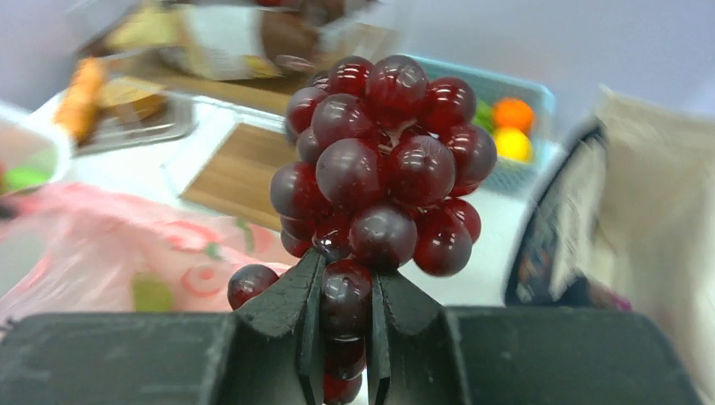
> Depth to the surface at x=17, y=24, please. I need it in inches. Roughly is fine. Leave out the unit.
28
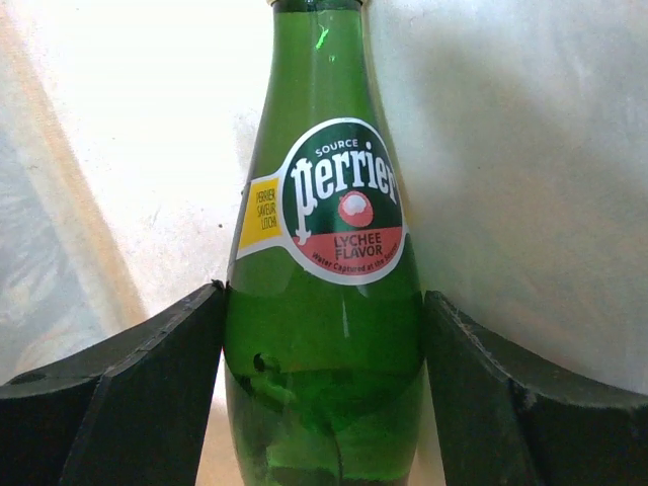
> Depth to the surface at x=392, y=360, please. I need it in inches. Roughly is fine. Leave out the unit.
5
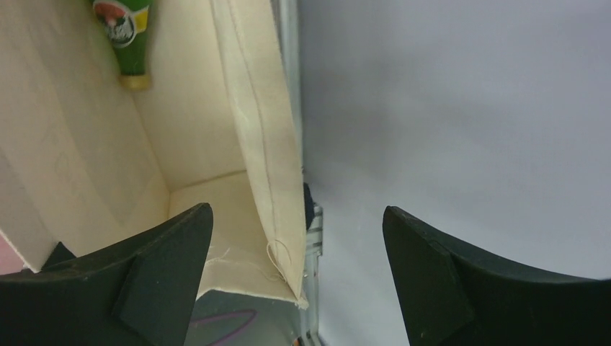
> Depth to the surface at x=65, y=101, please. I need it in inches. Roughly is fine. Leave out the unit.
9
